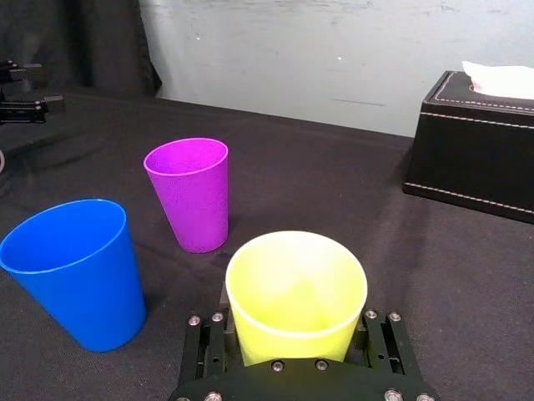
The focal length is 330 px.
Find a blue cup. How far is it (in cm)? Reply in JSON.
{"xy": [65, 281], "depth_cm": 15.8}
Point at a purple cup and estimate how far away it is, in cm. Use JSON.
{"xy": [197, 213], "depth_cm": 24.7}
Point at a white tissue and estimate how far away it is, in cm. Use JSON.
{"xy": [511, 81], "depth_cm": 28.9}
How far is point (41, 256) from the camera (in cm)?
19.5
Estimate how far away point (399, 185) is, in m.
0.352
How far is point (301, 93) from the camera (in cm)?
79.6
